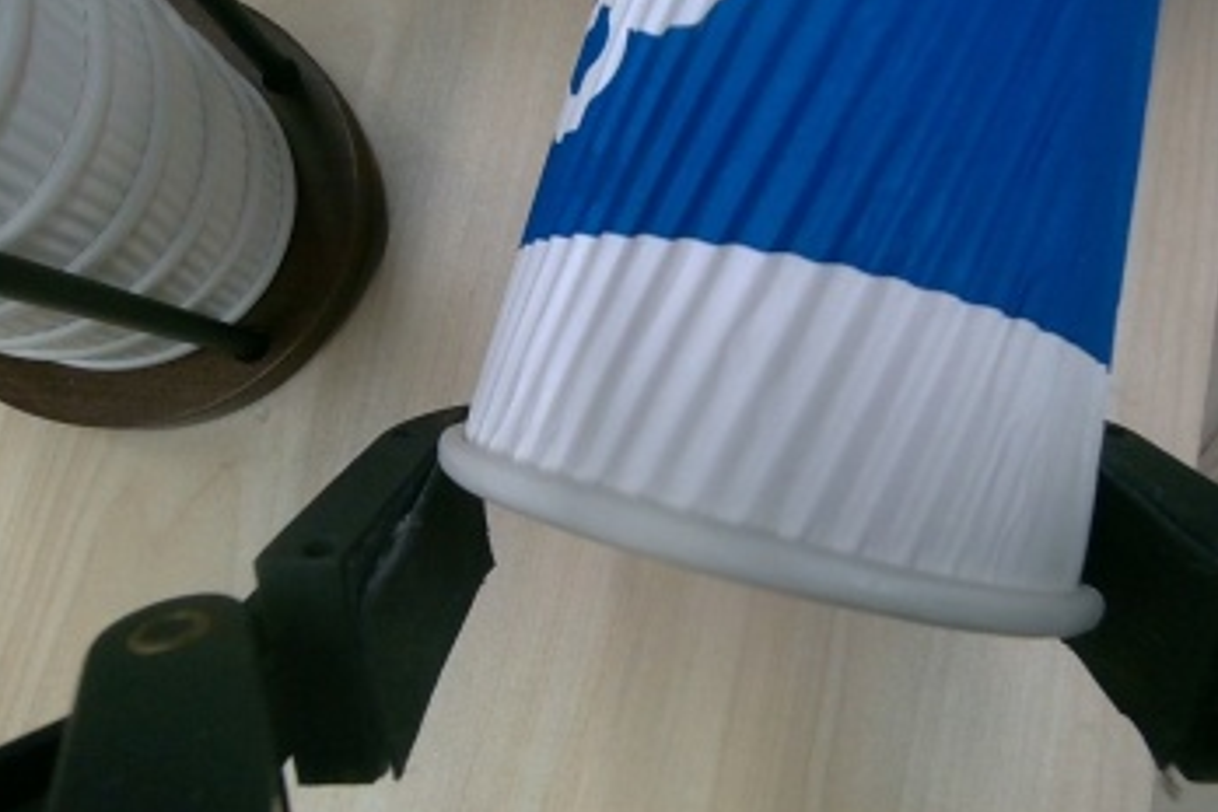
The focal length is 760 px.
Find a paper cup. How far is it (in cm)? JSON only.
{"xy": [792, 397], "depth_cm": 6.0}
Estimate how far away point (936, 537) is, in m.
0.06
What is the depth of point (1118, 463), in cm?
8.1
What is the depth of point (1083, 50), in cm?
6.1
